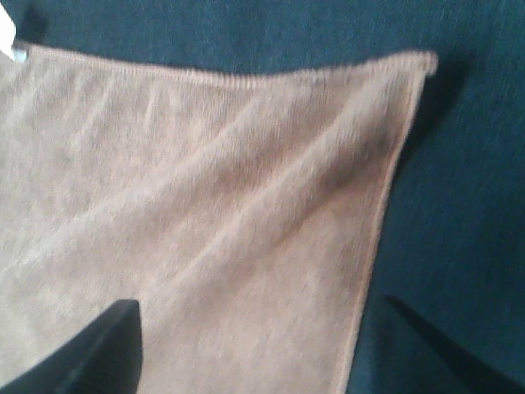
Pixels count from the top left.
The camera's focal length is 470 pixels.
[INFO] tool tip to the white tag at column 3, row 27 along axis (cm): 22
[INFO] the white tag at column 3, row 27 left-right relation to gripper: left
